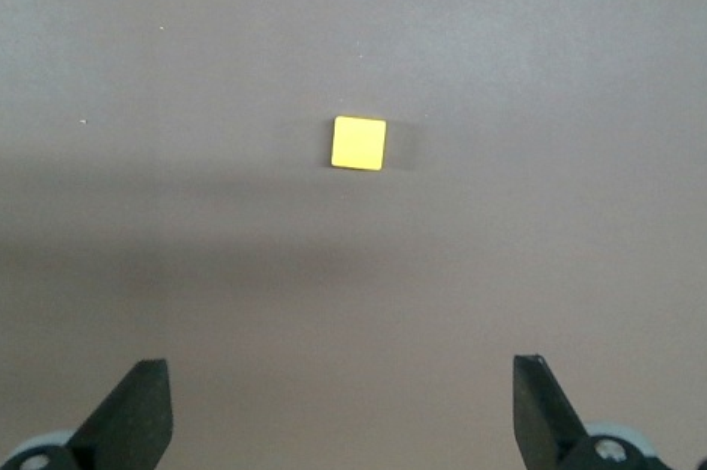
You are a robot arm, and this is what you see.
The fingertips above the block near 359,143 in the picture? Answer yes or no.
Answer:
No
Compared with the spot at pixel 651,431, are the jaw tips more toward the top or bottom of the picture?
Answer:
Top
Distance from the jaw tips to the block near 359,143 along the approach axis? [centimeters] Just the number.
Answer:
41.3
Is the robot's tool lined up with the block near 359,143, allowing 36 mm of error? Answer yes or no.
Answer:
Yes
